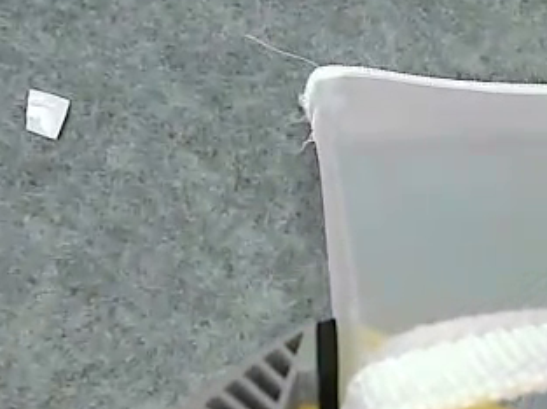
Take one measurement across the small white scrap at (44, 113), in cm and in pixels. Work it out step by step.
Real span ≈ 1.5 cm
Endpoints: (37, 135), (51, 92)
Span in pixels = √((51 - 37)² + (135 - 92)²) = 45 px
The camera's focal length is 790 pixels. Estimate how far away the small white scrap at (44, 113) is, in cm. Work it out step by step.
Depth = focal length × real span / span in pixels = 790 × 1.5 / 45 = 26.3 cm
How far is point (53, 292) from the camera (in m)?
0.263
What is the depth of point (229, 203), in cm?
27.6
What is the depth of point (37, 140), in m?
0.265
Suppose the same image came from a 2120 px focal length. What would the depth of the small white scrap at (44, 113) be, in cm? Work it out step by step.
Depth = focal length × real span / span in pixels = 2120 × 1.5 / 45 = 70.7 cm
